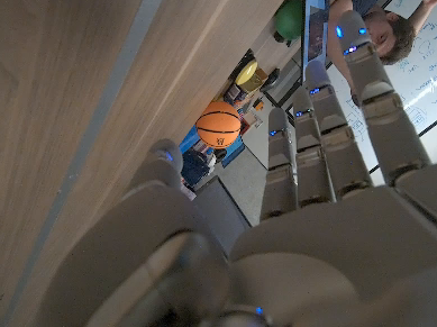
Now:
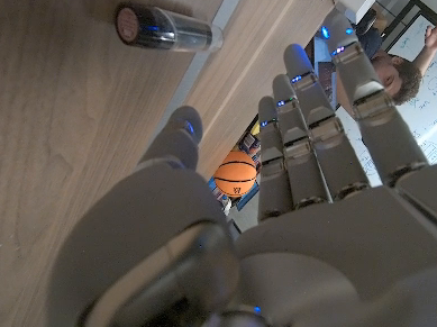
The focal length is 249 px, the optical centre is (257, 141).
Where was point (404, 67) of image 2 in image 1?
[399, 25]
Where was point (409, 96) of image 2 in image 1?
[401, 55]
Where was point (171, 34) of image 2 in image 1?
out of view
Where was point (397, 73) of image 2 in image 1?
[391, 30]
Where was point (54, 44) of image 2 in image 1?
out of view
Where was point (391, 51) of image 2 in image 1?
[387, 7]
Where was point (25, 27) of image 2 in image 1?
out of view
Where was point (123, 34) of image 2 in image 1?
out of view
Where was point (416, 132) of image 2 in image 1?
[402, 96]
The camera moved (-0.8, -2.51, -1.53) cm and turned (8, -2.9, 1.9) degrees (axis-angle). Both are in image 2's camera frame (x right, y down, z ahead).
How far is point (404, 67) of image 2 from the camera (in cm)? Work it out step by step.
Match in image 1: (399, 25)
Lens distortion: small, but non-square pixels can throw off triangulation
Estimated depth ≈ 121.8 cm
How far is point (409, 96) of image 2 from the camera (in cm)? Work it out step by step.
Match in image 1: (401, 55)
Lens distortion: small, but non-square pixels can throw off triangulation
Estimated depth ≈ 122.0 cm
